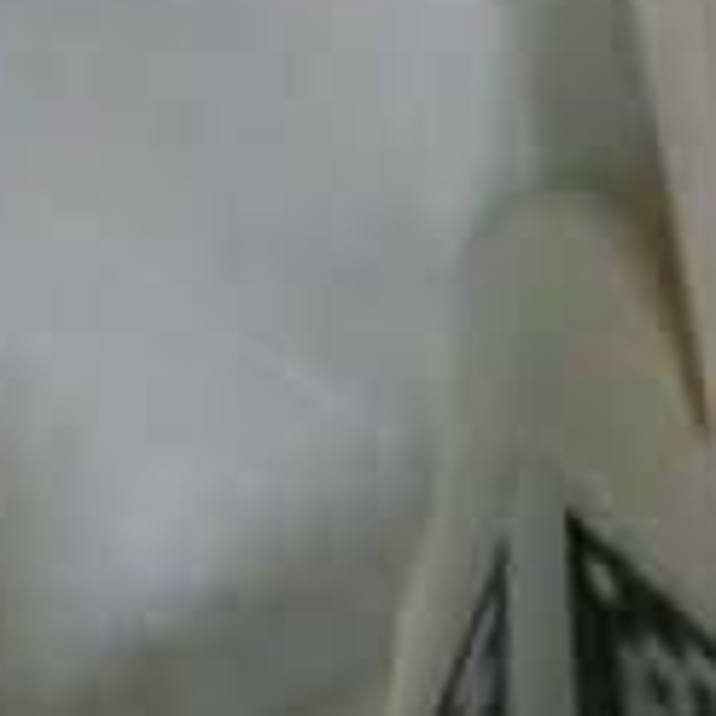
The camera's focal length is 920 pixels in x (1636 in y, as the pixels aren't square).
What is the Euclidean distance between the leg at [608, 602] and pixel [26, 491], in inches?
Answer: approx. 3.9 inches
Going by depth from the camera, is pixel [573, 241] the nearer one relative to pixel [683, 526]?
Answer: no
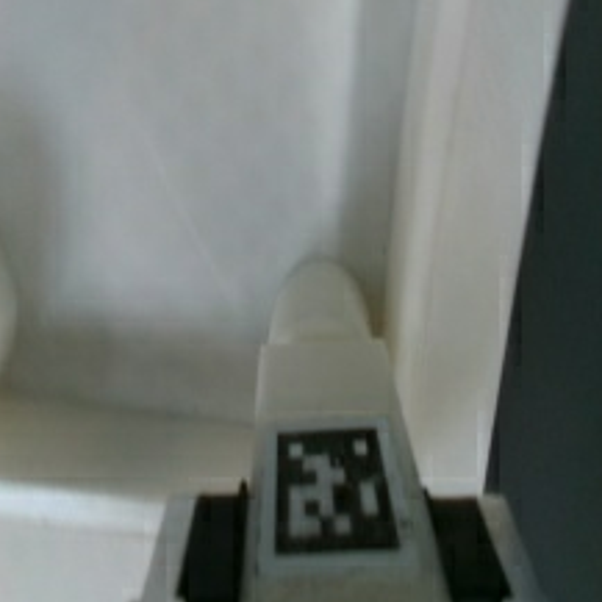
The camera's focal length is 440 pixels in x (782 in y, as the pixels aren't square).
What is the Euclidean distance between pixel [109, 312] and pixel [79, 284], in inches?
Answer: approx. 0.4 inches
Going by depth from the camera, is pixel [484, 439] the nearer one relative to pixel [79, 284]?
Answer: yes
